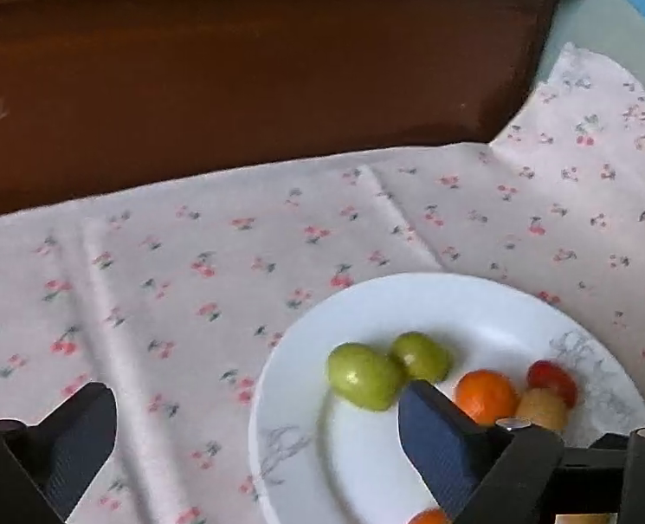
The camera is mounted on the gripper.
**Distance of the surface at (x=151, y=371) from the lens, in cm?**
I'd estimate 29.6 cm.

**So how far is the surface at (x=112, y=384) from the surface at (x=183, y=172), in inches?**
Around 6.2 in, point to point.

